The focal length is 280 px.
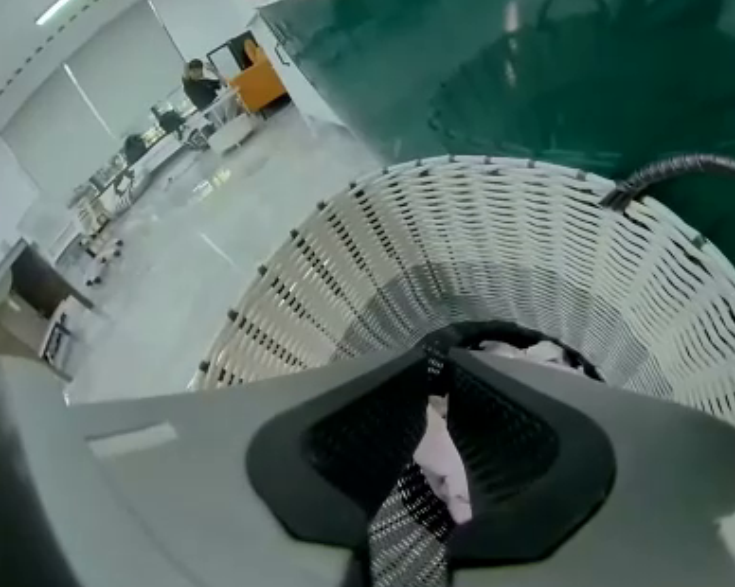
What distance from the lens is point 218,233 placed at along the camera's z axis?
1.420 meters

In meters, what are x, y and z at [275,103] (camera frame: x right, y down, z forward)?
(-1.031, -1.830, 2.520)

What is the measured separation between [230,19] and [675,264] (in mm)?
5122

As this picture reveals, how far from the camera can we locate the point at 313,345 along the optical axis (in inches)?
12.26

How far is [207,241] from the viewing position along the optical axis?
4.742ft

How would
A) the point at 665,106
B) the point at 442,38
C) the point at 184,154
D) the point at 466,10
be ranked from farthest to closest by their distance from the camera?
the point at 184,154 > the point at 442,38 > the point at 466,10 > the point at 665,106

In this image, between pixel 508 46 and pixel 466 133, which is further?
pixel 466 133

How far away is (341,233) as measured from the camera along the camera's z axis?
29.9cm

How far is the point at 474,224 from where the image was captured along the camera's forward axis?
260 millimetres

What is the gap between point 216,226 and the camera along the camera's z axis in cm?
149.2

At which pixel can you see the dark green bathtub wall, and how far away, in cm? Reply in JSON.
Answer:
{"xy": [690, 57], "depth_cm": 4.4}

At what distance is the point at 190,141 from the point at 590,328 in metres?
4.519

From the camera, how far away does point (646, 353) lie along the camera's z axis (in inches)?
6.93

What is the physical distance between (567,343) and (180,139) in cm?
549.5

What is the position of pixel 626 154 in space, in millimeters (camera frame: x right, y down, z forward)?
(156, -77, 114)

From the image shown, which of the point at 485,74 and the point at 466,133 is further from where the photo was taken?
the point at 466,133

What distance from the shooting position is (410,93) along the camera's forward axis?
0.202 meters

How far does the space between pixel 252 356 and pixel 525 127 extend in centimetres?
28.4
